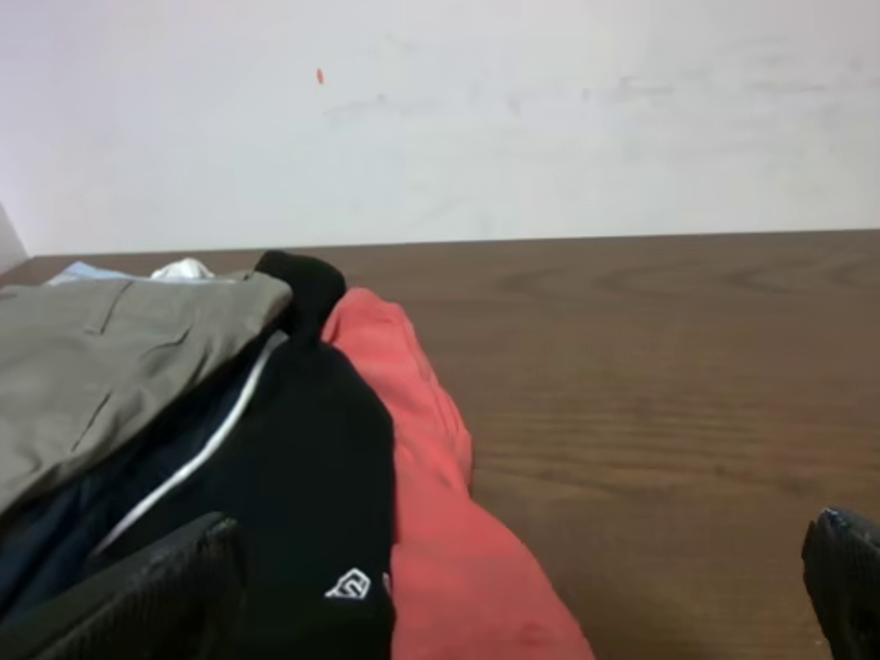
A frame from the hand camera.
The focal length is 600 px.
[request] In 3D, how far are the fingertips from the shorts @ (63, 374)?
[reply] About 0.364 m
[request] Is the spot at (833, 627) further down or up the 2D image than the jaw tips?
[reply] Down
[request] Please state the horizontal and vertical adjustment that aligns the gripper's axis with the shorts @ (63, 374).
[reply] 0.269 m to the left, 0.101 m down
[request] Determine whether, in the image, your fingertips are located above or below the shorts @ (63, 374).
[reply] Below
